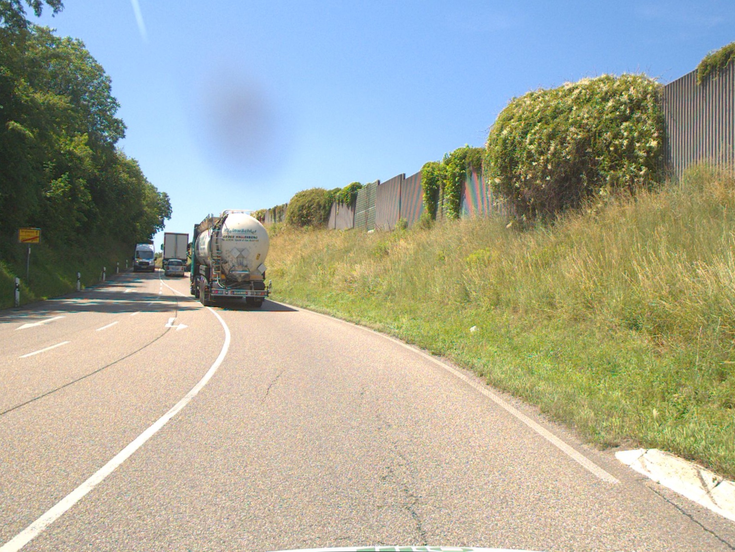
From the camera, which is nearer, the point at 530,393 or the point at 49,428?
the point at 49,428

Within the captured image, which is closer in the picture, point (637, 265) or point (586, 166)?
point (637, 265)

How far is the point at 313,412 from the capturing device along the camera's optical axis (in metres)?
8.05

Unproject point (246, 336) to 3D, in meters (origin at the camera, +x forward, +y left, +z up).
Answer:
(17.44, 2.84, -1.36)

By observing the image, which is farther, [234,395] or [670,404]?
[234,395]

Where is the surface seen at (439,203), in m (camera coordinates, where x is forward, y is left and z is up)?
(40.10, -3.89, 3.75)

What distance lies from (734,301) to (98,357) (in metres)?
10.1

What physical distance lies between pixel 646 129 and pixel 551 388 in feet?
44.1

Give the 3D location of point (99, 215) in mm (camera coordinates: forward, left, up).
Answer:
(69164, 24838, 5324)

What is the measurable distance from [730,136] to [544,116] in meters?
5.86

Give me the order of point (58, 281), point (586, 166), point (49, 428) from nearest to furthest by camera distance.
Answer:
point (49, 428) < point (586, 166) < point (58, 281)

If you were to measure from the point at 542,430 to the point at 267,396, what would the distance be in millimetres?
3457

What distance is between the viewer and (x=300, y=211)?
65.6 metres

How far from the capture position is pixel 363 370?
38.3 feet

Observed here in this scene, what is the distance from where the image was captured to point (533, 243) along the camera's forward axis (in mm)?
19124

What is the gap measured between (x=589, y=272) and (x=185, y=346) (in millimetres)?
8269

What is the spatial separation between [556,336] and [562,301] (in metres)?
1.66

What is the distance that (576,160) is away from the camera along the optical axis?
2100 centimetres

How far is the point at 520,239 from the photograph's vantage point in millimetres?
21337

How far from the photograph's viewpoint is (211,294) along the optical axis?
3121 centimetres

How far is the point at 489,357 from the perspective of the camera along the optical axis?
1237 cm

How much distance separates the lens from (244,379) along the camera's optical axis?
34.2 ft

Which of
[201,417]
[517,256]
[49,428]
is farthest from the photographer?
[517,256]
